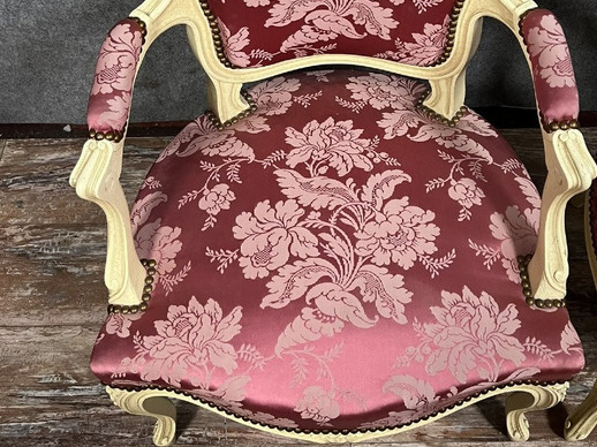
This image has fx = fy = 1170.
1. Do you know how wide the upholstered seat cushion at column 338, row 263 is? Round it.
0.5 m
